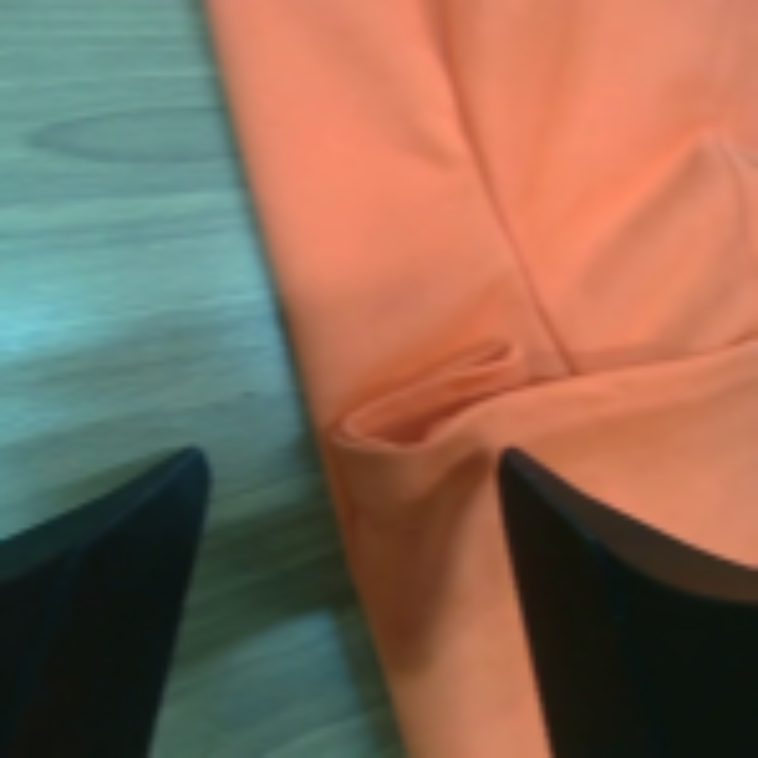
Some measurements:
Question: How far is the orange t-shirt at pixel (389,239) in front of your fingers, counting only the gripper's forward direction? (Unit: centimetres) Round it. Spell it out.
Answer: five centimetres

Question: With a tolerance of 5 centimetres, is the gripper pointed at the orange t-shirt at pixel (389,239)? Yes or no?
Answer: yes

